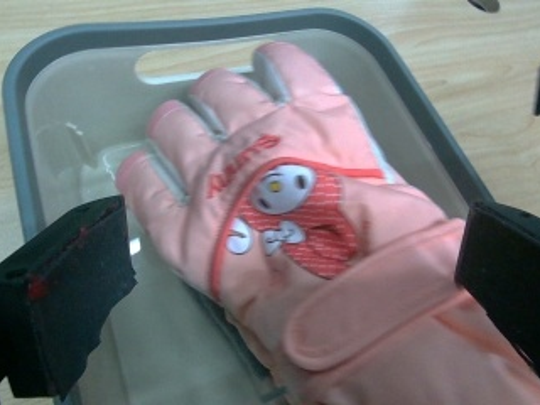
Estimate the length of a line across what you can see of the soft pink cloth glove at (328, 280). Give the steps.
Physical size ≈ 8.0 cm
Endpoints: (254, 348), (424, 194)
Size in pixels = √((424 − 254)² + (348 − 194)²) = 229 px
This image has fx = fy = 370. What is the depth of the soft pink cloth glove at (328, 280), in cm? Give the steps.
Distance = focal length × physical size ÷ size in pixels = 370 × 8.0 ÷ 229 = 12.9 cm
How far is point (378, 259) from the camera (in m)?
0.101
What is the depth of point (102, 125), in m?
0.213
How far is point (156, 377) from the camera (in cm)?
18.6
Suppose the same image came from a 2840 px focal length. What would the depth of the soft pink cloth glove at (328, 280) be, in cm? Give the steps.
Distance = focal length × physical size ÷ size in pixels = 2840 × 8.0 ÷ 229 = 99.2 cm
